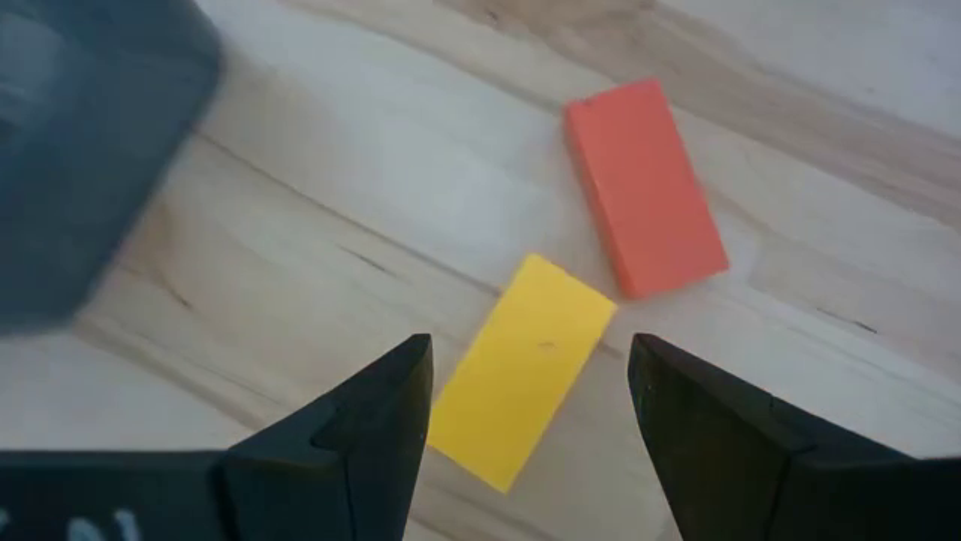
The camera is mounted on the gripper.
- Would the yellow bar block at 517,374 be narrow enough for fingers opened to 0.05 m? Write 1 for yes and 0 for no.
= 1
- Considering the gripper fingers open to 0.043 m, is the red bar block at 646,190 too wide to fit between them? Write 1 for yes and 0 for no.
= 0
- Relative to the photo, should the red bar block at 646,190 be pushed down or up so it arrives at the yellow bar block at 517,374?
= down
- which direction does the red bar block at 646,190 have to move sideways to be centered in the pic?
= left
